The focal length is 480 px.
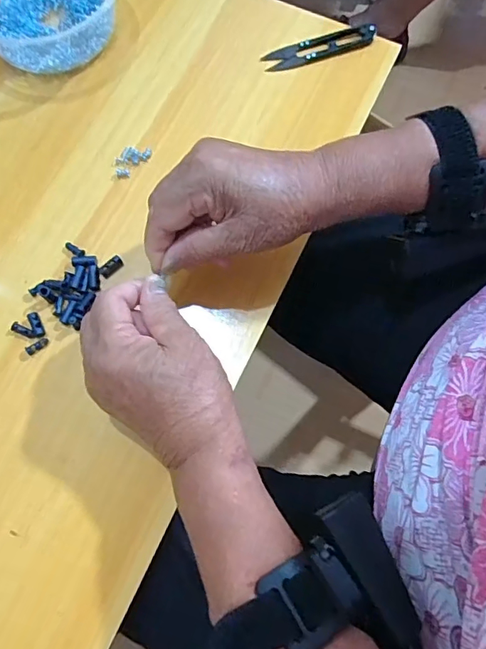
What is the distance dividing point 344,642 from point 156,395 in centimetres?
14.7

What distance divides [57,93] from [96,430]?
0.285 meters

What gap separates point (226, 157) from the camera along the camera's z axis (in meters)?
0.276

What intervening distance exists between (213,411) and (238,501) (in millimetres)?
49

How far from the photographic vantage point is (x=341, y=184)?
0.942 feet

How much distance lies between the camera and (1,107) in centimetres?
39.8

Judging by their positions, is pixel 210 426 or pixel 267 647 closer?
pixel 267 647

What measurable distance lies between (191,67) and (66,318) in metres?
0.246

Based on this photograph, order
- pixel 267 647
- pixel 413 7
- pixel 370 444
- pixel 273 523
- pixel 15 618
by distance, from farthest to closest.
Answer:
pixel 413 7, pixel 370 444, pixel 15 618, pixel 273 523, pixel 267 647

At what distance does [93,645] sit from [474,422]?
26.3cm

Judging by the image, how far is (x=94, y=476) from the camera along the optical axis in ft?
1.082

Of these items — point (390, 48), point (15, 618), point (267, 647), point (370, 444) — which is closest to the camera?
point (267, 647)

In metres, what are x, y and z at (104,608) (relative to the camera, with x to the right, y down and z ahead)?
(-0.088, 0.180, 0.308)

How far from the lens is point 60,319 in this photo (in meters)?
0.353

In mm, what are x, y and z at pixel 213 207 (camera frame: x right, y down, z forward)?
(-18, -69, 282)

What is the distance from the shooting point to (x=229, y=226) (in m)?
0.289

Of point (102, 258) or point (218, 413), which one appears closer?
point (218, 413)

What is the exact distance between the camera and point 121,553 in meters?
0.318

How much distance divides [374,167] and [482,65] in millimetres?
1015

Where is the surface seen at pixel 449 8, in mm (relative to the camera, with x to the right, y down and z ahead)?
(464, -713, 1072)

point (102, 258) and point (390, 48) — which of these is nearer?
point (102, 258)

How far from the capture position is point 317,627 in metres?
0.221

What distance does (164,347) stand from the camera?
0.279 metres
